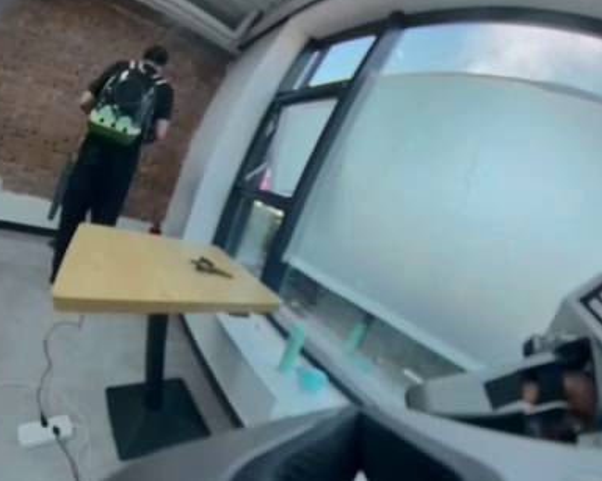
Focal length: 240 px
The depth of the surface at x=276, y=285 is 147.1 cm.
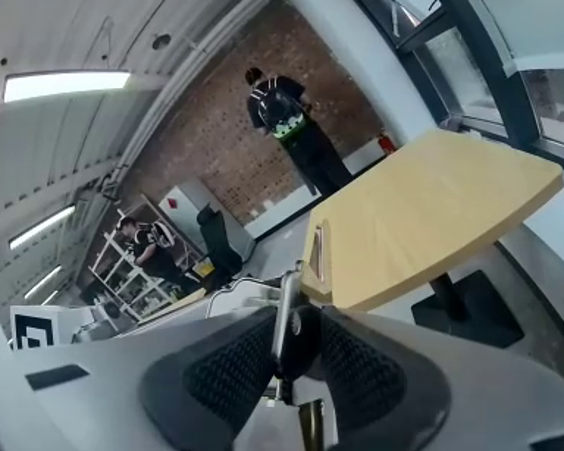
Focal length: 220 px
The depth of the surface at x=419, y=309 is 97.1 cm.
